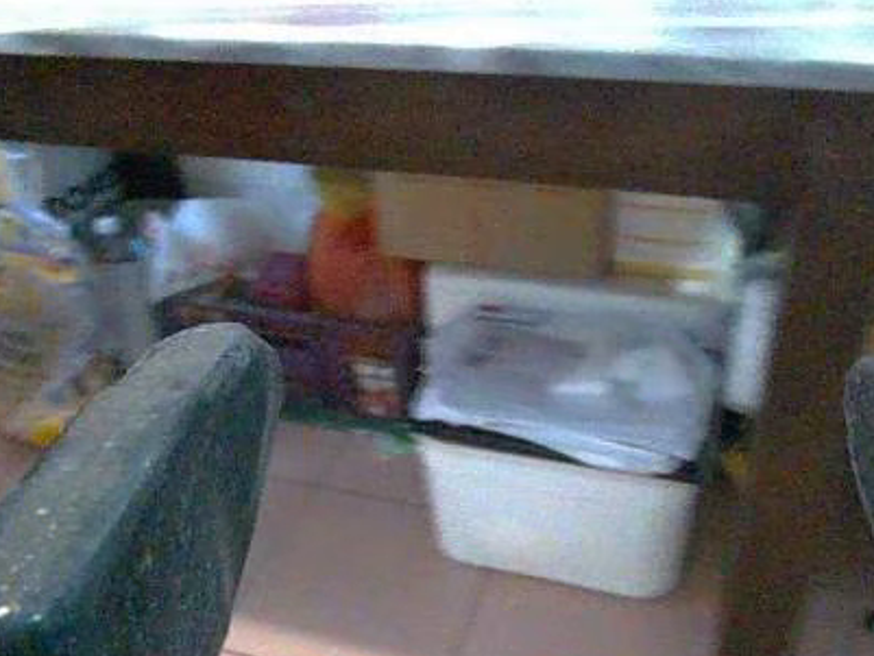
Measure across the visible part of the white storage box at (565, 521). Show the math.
Physical size ≈ 29.5 cm
Endpoints: (431, 499), (686, 542)
Apparent size = √((686 − 431)² + (542 − 499)²) = 259 px
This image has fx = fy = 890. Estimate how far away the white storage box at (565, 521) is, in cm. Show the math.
Distance from the camera = focal length × physical size / apparent size = 890 × 29.5 / 259 = 101.4 cm
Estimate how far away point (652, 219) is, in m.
1.08
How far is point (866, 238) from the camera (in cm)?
51.8
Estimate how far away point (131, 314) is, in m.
1.29
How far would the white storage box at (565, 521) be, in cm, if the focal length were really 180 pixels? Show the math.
Distance from the camera = focal length × physical size / apparent size = 180 × 29.5 / 259 = 20.5 cm
